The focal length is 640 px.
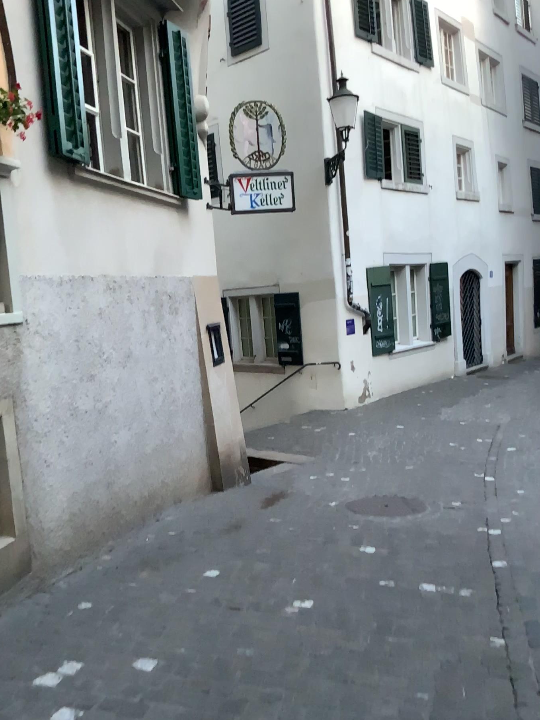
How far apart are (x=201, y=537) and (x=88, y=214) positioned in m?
2.45

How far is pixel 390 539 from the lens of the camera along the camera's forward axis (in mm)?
4506

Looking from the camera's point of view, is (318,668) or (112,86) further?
(112,86)

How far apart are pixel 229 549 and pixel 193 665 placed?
163cm

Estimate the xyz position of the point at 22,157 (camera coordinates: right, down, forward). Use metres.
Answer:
(-1.47, -1.21, 3.75)

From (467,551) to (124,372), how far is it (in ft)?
9.04

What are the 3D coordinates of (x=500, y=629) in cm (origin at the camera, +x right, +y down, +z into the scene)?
(111, 130, 311)

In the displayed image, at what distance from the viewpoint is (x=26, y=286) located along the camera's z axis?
3735 millimetres

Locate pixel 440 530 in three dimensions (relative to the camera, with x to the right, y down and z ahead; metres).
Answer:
(1.25, 1.25, 4.68)

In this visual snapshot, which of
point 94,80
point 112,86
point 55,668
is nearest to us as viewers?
point 55,668

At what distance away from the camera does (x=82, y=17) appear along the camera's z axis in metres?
4.18

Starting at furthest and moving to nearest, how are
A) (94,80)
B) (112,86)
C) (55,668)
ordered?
1. (112,86)
2. (94,80)
3. (55,668)

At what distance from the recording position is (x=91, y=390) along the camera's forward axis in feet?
14.4

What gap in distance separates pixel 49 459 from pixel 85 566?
2.48 ft

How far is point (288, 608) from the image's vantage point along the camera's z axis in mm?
3346

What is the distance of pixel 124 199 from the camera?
4955mm

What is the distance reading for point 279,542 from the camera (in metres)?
4.49

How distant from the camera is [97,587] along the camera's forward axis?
3677 mm

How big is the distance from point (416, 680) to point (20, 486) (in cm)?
230

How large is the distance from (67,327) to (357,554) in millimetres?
2409

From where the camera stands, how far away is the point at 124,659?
9.16 ft

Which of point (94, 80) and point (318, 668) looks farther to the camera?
point (94, 80)
